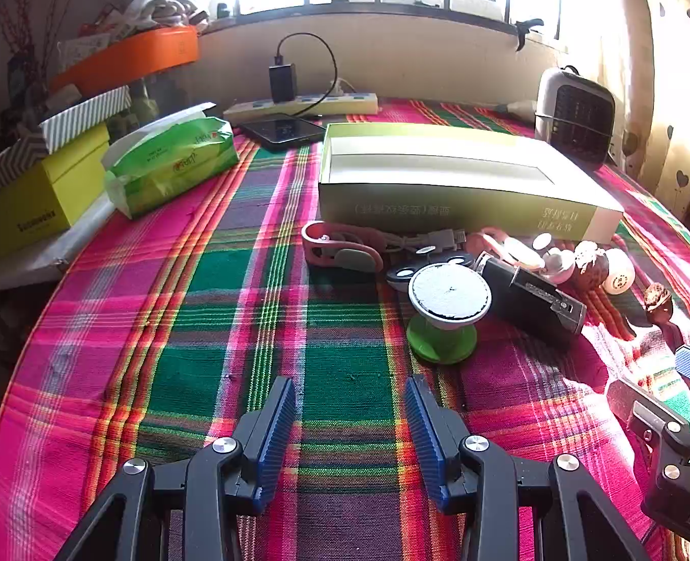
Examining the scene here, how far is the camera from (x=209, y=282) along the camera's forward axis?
0.178 meters

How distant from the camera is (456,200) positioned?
0.597 ft

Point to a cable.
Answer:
[407,241]

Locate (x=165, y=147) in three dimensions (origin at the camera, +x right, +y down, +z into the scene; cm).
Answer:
(-18.0, -13.7, 25.9)

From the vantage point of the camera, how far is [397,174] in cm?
26.7

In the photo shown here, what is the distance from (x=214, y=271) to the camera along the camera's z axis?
0.185m

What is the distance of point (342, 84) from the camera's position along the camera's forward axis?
495mm

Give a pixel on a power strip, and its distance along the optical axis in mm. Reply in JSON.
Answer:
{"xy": [300, 104], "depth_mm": 444}

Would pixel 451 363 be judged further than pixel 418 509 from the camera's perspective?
Yes

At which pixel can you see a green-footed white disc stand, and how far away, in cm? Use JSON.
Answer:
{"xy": [445, 310], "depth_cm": 11.4}

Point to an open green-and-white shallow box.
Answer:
(453, 183)

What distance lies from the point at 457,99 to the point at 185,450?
2.373 feet

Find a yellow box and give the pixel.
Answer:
(40,203)

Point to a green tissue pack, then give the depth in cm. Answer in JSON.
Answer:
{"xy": [173, 163], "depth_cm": 25.5}

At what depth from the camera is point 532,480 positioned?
0.195ft

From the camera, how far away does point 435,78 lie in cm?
53.8

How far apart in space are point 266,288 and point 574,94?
423 mm

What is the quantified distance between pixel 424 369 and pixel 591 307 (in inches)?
4.89

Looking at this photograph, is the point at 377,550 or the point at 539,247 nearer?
the point at 377,550

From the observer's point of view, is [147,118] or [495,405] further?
[147,118]

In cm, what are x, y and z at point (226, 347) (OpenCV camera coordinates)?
(-5.8, 3.2, 14.4)

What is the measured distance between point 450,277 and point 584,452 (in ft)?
0.336

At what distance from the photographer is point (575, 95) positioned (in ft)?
0.871
